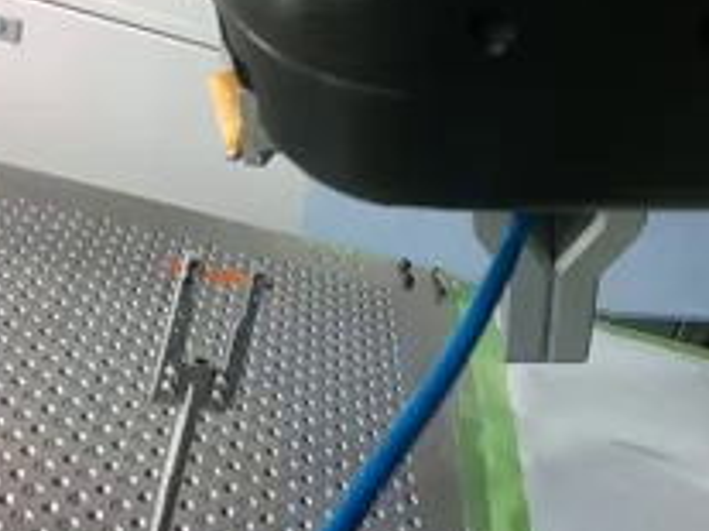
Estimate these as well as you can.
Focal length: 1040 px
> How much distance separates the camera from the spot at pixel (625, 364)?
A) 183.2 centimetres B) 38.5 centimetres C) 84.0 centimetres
C
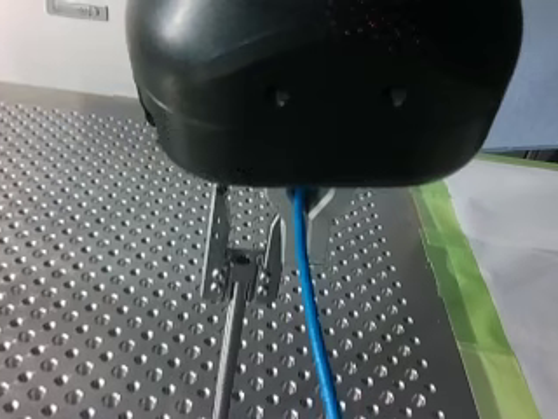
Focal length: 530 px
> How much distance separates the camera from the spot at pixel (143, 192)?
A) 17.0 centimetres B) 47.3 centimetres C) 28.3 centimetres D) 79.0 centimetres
B
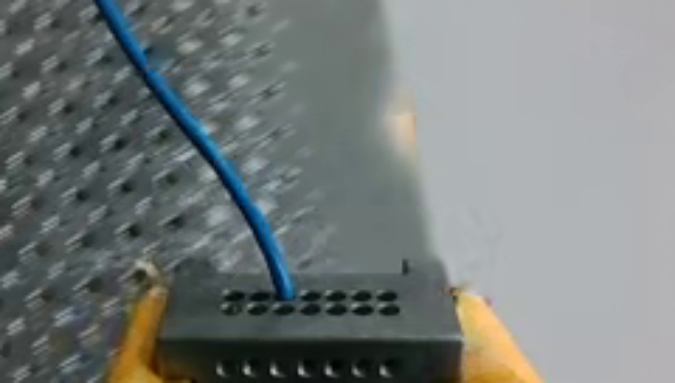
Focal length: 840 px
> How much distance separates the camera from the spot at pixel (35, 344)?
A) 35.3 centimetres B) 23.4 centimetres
A
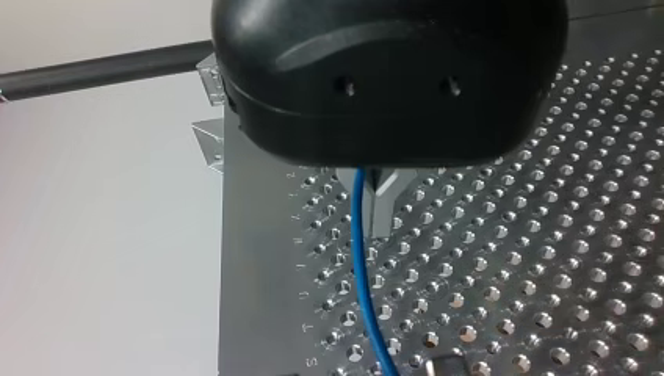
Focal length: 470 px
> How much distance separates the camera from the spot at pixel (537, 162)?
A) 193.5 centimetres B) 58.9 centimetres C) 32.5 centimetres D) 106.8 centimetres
C
